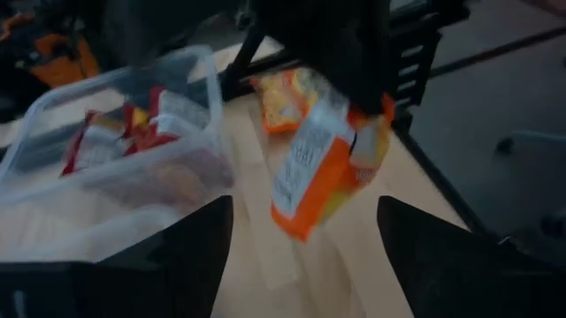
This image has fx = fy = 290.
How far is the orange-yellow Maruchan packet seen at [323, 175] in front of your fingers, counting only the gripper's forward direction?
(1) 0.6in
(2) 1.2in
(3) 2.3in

3

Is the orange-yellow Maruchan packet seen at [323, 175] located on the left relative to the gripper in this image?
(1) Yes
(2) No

2

